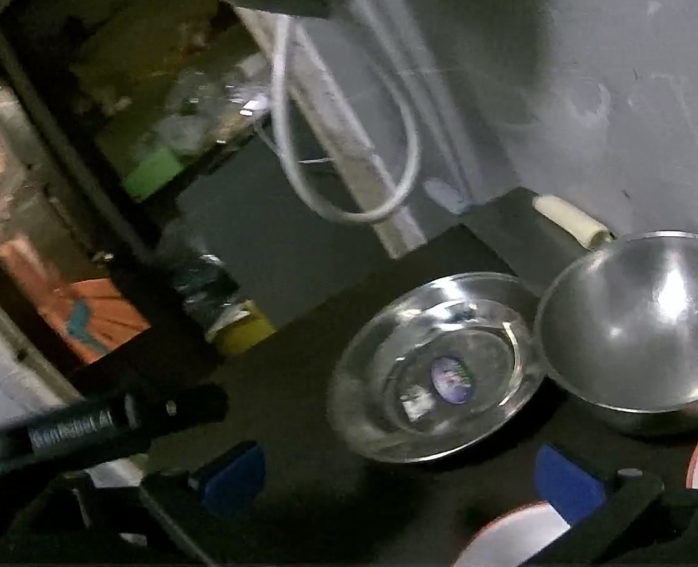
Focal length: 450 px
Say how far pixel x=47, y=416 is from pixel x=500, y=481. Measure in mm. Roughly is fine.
Roughly 214 millimetres.
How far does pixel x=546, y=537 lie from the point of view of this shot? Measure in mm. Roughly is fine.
Pixel x=546, y=537 sits about 142 millimetres away.
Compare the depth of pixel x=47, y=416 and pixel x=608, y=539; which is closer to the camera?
The closer one is pixel x=608, y=539.
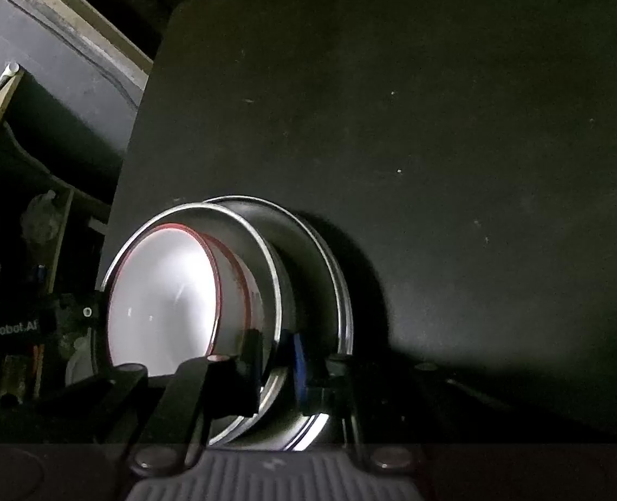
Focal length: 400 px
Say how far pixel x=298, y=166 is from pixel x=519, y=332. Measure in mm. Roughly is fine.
Roughly 168 millimetres.
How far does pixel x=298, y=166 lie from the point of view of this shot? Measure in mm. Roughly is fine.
Pixel x=298, y=166 sits about 260 millimetres away.
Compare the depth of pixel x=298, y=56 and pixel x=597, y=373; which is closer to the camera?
The closer one is pixel x=597, y=373.
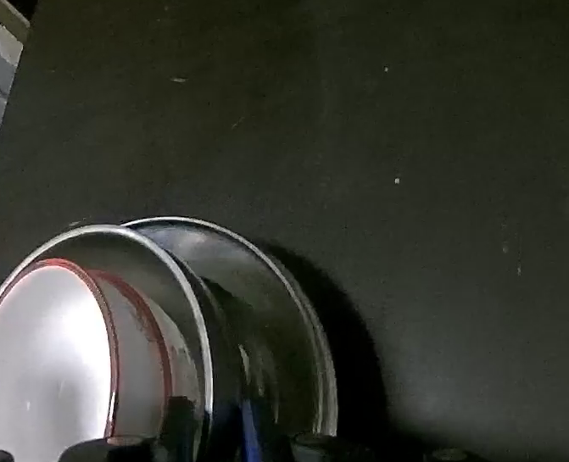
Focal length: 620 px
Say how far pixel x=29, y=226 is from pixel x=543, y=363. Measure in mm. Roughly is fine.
Roughly 274 millimetres.
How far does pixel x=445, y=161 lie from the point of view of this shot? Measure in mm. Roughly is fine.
Pixel x=445, y=161 sits about 255 millimetres away.
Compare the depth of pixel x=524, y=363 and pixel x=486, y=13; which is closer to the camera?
The closer one is pixel x=524, y=363.
